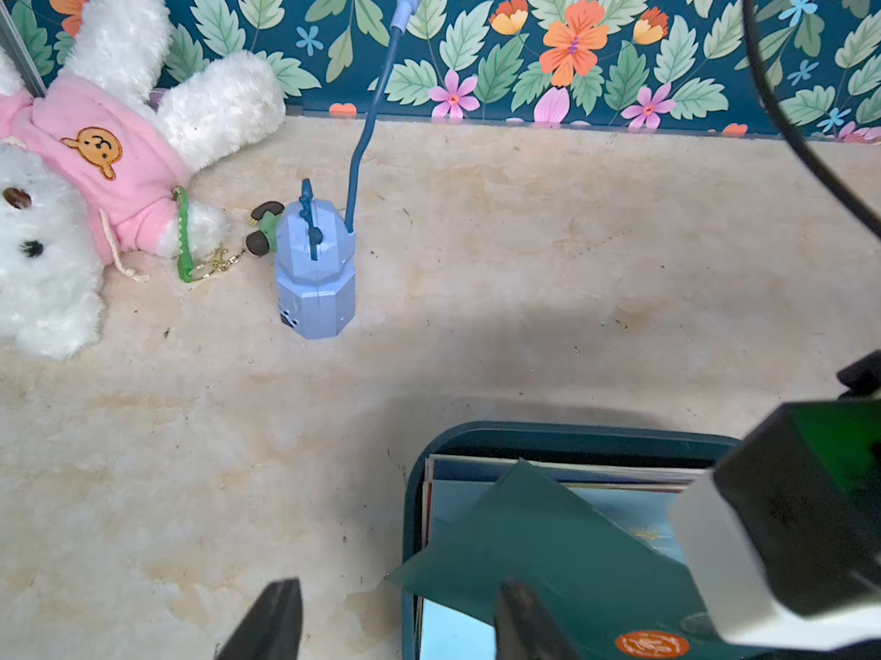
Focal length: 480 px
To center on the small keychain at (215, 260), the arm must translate left.
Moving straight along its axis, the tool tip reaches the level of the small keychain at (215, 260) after thirteen inches.
